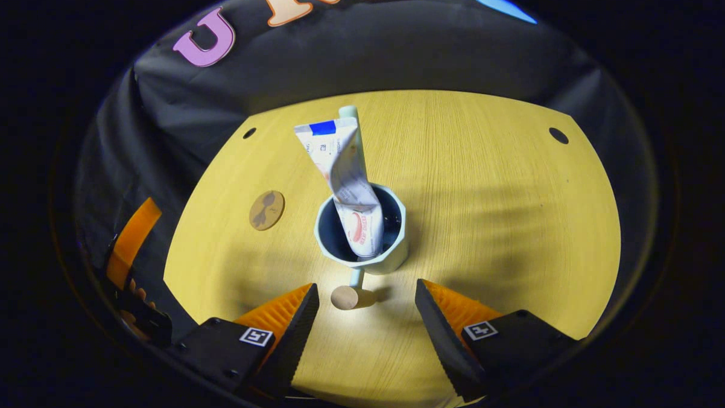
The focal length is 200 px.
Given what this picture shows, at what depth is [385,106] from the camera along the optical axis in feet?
1.316

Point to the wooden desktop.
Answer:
(491, 210)

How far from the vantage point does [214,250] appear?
328mm

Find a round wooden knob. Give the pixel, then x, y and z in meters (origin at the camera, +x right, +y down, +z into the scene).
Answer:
(344, 297), at (-0.015, 0.082, 0.135)

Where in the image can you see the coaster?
(266, 209)

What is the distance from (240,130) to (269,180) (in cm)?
43.6

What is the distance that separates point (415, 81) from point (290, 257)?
1.689 ft

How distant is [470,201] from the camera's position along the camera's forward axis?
0.243 m

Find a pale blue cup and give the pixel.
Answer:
[395, 260]

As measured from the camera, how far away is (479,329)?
0.201 ft

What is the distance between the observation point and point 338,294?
13.6 cm

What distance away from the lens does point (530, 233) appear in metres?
0.192

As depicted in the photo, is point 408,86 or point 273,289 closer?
point 273,289

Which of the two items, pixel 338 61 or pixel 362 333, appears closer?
pixel 362 333

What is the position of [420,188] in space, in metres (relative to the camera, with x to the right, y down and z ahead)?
(0.086, -0.026, 0.275)

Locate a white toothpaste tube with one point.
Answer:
(347,180)

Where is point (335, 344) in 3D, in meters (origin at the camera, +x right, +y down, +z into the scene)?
(-0.038, 0.213, 0.192)

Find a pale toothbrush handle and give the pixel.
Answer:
(348,111)

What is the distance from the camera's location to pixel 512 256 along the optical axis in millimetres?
188

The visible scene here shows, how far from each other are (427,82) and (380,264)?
1.568 ft

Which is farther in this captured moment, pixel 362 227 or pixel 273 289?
pixel 273 289

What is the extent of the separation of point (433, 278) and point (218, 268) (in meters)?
0.404

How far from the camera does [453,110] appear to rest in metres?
0.343
